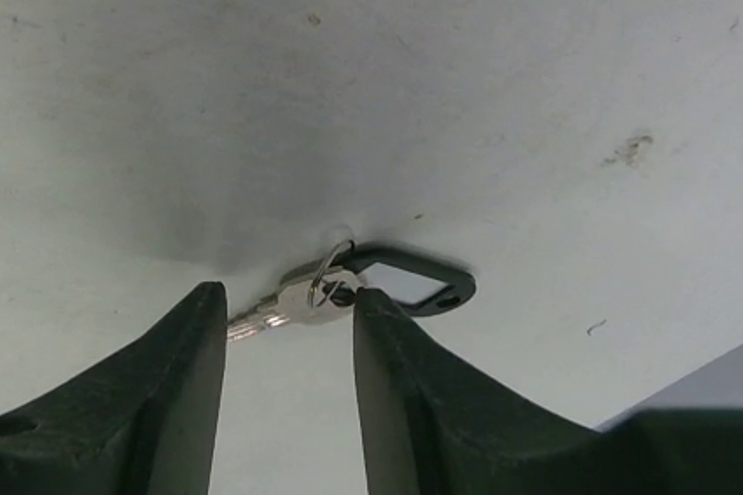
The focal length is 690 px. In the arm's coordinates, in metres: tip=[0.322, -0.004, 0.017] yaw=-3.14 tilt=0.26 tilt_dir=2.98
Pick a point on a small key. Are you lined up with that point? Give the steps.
Small key: pixel (284, 306)
Going straight down, the gripper lands at: (276, 252)
Error right in the picture ≈ 0.001 m
Error up in the picture ≈ -0.020 m
Picture right, in the arm's axes = (cos(yaw), sin(yaw)) = (cos(-3.14), sin(-3.14)) = (-1.000, -0.002)
Picture up, in the arm's axes = (-sin(yaw), cos(yaw)) = (0.002, -1.000)
Move = error right * picture right + error up * picture up = 0.001 * (-1.000, -0.002) + (-0.020) * (0.002, -1.000) = (-0.001, 0.020) m
Target = tip + move = (0.322, -0.004) + (-0.001, 0.020) = (0.321, 0.016) m
Length of the move = sqrt((-0.001)^2 + 0.020^2) = 0.02002 m
Lined up (within 0.02 m)? 0.02002 >= 0.02, so no
